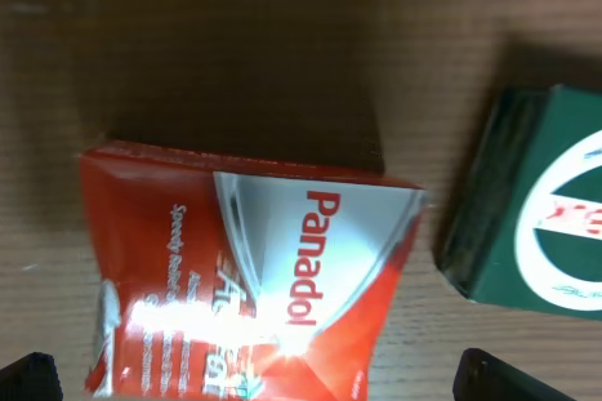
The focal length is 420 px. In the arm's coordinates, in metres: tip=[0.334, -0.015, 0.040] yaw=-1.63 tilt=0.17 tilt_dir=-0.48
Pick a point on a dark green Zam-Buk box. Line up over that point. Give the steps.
Dark green Zam-Buk box: at (548, 252)
Going straight down, the gripper lands at: (238, 332)
Error right in the image ≈ 0.089 m
Error up in the image ≈ 0.018 m
Image right, in the arm's axes = (cos(yaw), sin(yaw)) = (cos(-1.63), sin(-1.63)) = (-0.059, -0.998)
Image up, in the arm's axes = (-sin(yaw), cos(yaw)) = (0.998, -0.059)
Move = error right × image right + error up × image up = 0.089 × (-0.059, -0.998) + 0.018 × (0.998, -0.059) = (0.013, -0.090) m
Goal = tip + move = (0.334, -0.015) + (0.013, -0.090) = (0.347, -0.105) m
Distance to move = √(0.013² + (-0.090)²) = 0.091 m
Already lined up (within 0.02 m)? 0.091 ≥ 0.02, so no
